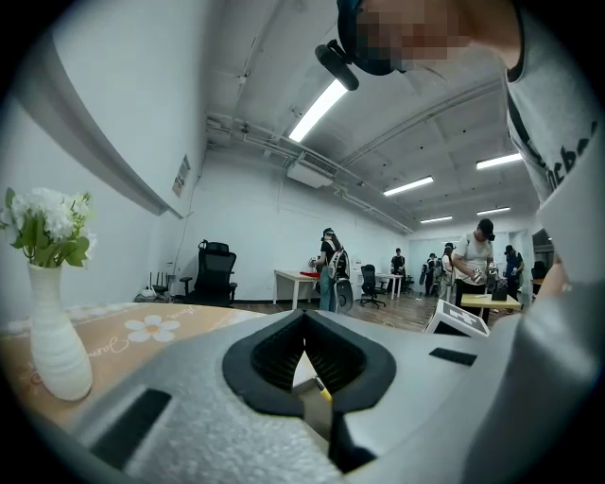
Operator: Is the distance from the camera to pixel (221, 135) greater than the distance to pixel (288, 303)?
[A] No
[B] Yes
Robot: [A] No
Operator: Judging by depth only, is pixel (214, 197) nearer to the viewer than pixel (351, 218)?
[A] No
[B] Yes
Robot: [B] Yes
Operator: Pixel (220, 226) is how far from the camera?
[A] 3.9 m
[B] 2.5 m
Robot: [B] 2.5 m
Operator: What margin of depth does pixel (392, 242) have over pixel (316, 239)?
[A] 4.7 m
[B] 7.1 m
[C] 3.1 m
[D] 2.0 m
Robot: [D] 2.0 m
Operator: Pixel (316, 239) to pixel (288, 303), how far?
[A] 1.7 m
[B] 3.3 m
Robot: [A] 1.7 m
